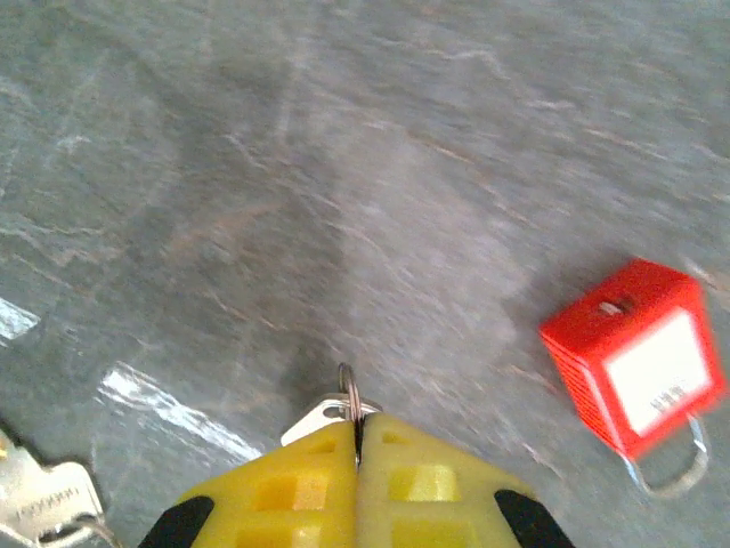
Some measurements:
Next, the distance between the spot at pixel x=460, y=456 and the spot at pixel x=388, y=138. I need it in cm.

Just about 7.0cm.

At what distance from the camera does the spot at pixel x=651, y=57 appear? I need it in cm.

Depth: 11.6cm.

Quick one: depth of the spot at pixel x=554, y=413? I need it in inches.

About 5.8in from the camera.

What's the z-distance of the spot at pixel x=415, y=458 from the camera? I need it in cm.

Roughly 7.0cm.

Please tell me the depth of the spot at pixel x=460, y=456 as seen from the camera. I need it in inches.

Looks like 2.8in.

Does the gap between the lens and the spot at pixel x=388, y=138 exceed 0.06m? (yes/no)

Yes

